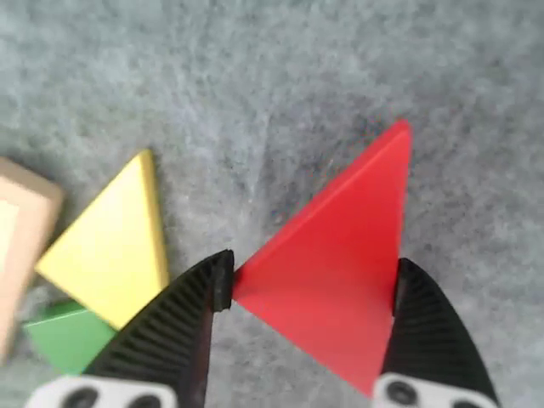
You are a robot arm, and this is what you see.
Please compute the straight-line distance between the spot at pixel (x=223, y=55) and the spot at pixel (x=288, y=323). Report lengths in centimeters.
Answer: about 9 cm
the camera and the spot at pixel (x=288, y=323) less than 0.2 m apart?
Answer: yes
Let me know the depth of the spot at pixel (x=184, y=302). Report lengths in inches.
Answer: about 4 in
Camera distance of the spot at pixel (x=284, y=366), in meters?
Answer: about 0.18 m
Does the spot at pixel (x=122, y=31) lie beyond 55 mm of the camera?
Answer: yes
